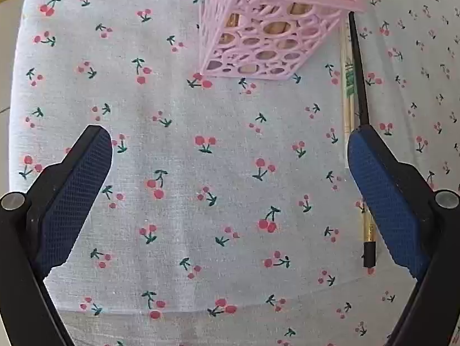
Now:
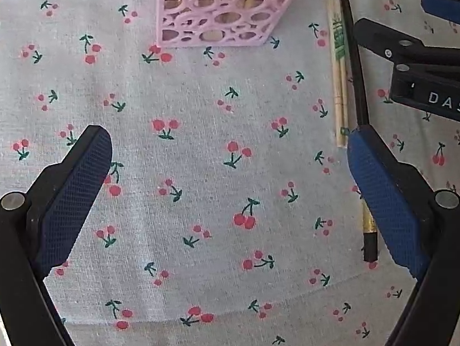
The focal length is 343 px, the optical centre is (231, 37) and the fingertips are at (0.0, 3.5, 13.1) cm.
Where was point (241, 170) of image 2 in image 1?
[266, 182]
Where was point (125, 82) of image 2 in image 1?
[172, 102]
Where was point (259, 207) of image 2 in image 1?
[280, 214]
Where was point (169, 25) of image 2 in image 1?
[217, 57]
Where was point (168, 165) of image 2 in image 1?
[206, 174]
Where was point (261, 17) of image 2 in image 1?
[292, 56]
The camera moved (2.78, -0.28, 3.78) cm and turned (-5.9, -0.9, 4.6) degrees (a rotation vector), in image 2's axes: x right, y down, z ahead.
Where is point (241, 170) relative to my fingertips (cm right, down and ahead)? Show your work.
In image 1: (266, 182)
Lens distortion: too large to triangulate
Depth by eye ≈ 18.1 cm
Right of the camera ≈ 0.5 cm
Down from the camera ≈ 7.4 cm
From the fingertips = (right, down, depth) − fingertips = (0.5, 7.4, 18.1) − (0.0, 3.5, 13.1) = (0.5, 3.9, 5.0) cm
If I closed now, would that point be between the fingertips? no
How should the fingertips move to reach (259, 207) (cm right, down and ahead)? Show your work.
In image 1: (280, 214)
Lens distortion: too large to triangulate
Depth by eye ≈ 17.3 cm
Right of the camera ≈ 1.5 cm
Down from the camera ≈ 9.4 cm
From the fingertips = (right, down, depth) − fingertips = (1.5, 9.4, 17.3) − (0.0, 3.5, 13.1) = (1.5, 5.9, 4.2) cm
If I closed now, would that point be between the fingertips? no
